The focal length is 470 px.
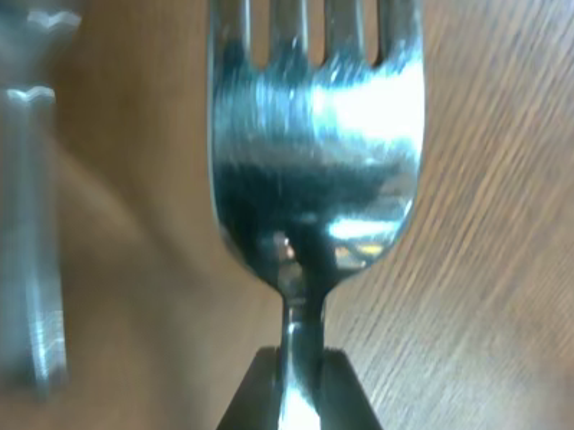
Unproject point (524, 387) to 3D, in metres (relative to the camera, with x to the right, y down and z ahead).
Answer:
(0.087, 0.063, 0.169)

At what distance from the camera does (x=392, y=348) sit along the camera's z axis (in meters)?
0.159

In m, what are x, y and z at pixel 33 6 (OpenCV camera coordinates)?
(-0.056, -0.046, 0.103)

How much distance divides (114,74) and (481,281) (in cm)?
12.0

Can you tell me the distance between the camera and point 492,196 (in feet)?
0.421

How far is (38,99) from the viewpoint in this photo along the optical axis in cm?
11.4

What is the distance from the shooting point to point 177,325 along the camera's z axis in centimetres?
15.2

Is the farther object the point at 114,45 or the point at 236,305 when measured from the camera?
the point at 236,305

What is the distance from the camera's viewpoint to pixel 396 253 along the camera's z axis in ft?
0.451

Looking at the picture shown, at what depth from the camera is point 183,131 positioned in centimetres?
11.8

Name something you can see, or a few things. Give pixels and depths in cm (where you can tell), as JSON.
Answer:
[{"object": "blurred utensil handle", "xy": [20, 230], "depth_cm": 13.3}, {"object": "fork", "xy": [317, 130]}]

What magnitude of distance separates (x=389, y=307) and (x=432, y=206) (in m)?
0.038

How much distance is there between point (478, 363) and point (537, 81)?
0.099 metres

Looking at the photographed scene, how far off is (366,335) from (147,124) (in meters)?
0.095

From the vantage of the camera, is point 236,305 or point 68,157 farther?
point 236,305

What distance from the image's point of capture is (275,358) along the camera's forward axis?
8.7 centimetres

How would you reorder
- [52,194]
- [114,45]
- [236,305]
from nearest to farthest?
[114,45] → [52,194] → [236,305]

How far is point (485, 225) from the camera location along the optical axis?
133 mm
